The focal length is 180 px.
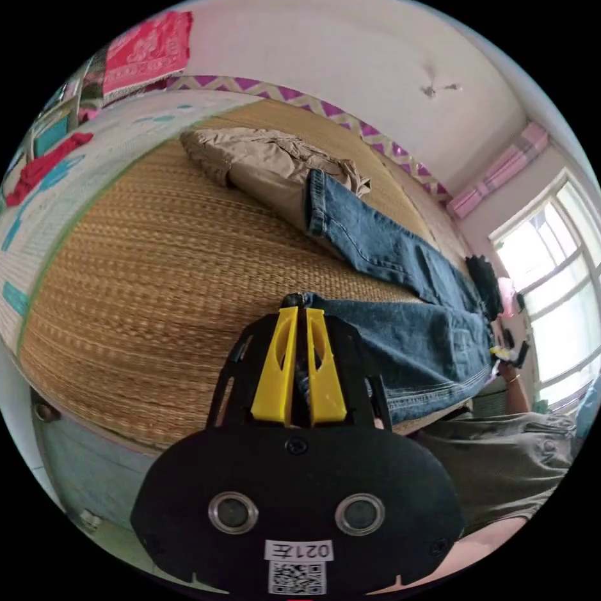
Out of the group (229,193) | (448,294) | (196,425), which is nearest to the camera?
(196,425)

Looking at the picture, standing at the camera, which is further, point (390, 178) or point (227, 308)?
point (390, 178)

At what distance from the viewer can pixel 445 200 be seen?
6.964ft

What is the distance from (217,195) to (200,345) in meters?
0.301

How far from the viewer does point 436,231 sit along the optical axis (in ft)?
3.086

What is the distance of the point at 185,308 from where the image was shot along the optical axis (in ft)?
0.689

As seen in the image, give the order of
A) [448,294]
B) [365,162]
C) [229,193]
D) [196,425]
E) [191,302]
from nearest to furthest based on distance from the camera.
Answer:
1. [196,425]
2. [191,302]
3. [229,193]
4. [448,294]
5. [365,162]

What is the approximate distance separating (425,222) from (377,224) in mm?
707

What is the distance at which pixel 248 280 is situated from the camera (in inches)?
10.48

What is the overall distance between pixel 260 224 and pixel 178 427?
0.344m

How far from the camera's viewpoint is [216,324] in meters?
0.220

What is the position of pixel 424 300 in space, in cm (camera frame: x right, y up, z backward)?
(36.2, 0.3, -45.6)

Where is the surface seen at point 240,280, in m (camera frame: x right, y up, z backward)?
(-0.089, 0.031, -0.261)

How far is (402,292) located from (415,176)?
270.8 cm

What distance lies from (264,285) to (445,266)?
2.723ft

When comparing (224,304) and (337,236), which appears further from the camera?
(337,236)

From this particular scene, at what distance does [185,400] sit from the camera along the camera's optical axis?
0.164 metres

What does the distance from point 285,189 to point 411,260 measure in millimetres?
418

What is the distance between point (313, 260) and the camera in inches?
13.34

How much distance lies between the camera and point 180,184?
293mm

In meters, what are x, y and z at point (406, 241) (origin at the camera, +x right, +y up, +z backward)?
(0.348, 0.197, -0.523)

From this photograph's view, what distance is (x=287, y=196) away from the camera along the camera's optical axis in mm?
311

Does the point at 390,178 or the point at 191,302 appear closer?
the point at 191,302
